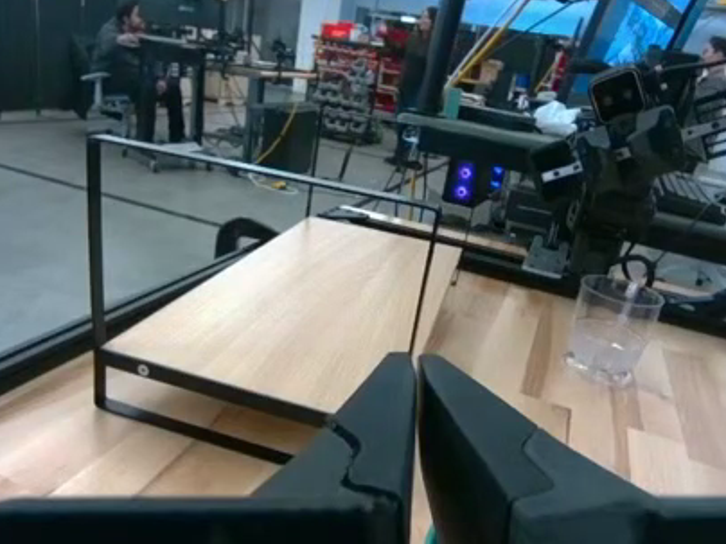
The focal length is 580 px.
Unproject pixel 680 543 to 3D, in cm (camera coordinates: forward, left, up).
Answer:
(3.5, -1.9, -1.7)

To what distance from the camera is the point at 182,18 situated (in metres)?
4.335

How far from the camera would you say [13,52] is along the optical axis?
432.0cm

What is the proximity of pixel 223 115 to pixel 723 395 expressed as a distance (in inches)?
174.97

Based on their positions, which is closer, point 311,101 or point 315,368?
point 315,368

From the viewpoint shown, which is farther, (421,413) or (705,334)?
(705,334)

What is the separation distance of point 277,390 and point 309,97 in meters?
4.085

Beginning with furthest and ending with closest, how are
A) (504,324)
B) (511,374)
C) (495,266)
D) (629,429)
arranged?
1. (495,266)
2. (504,324)
3. (511,374)
4. (629,429)

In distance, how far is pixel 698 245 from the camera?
73.2 centimetres

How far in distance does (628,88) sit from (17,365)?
0.579m

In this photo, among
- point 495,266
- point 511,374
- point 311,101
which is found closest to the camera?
point 511,374

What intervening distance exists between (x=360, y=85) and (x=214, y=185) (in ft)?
4.200

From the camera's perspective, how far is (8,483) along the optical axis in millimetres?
348

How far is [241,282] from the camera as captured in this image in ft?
1.686

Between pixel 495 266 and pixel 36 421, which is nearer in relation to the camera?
pixel 36 421

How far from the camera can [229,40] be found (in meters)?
4.202

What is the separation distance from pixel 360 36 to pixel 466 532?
4.239 metres

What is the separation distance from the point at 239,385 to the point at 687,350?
21.75 inches

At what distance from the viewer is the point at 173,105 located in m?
4.276

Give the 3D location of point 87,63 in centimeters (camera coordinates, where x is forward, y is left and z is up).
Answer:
(464.0, 220.8, 166.7)

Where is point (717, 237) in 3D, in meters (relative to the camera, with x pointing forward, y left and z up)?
(0.725, -0.445, 0.043)

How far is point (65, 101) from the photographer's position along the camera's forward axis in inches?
184.12

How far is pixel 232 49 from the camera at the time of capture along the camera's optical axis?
13.878 feet
